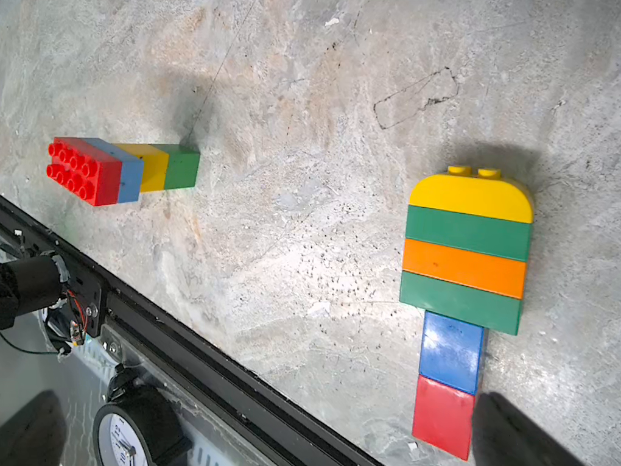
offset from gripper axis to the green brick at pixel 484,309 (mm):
right 122 / down 71
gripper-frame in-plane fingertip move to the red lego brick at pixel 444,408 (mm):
right 107 / down 132
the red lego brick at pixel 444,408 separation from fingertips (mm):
198
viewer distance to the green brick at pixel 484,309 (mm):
228
